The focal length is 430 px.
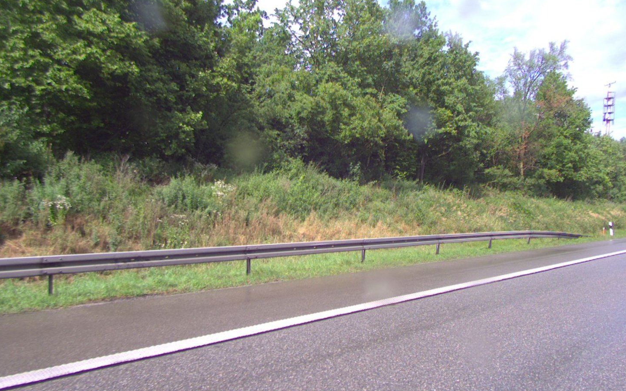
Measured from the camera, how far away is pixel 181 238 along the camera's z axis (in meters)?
11.9

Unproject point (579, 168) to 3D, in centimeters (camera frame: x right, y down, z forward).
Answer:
(2814, -275, 4688)

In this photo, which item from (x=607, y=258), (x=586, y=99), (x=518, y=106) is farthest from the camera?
(x=586, y=99)

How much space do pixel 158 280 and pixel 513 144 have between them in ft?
118

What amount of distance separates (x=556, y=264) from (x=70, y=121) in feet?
53.9

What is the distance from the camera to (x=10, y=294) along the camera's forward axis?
6.76 metres

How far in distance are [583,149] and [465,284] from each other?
41.8 metres

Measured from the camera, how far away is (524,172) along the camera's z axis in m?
38.6

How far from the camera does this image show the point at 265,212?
14.5 meters

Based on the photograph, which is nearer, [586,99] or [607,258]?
[607,258]

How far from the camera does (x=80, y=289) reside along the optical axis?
759cm

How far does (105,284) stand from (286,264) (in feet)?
15.3

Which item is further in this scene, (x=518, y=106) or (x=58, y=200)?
(x=518, y=106)

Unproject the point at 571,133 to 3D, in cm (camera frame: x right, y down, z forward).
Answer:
(2752, -635, 4727)

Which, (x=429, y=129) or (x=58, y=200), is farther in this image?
(x=429, y=129)

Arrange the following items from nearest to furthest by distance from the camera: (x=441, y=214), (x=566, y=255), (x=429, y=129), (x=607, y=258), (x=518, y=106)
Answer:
(x=607, y=258), (x=566, y=255), (x=441, y=214), (x=429, y=129), (x=518, y=106)

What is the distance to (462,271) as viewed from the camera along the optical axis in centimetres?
1112

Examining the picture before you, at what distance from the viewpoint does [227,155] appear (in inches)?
698

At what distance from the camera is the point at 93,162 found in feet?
44.2

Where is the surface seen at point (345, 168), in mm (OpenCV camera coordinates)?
(1701, -1398, 23273)

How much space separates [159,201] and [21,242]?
4.06 metres

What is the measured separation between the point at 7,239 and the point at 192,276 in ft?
14.3

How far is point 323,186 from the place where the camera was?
18609 mm
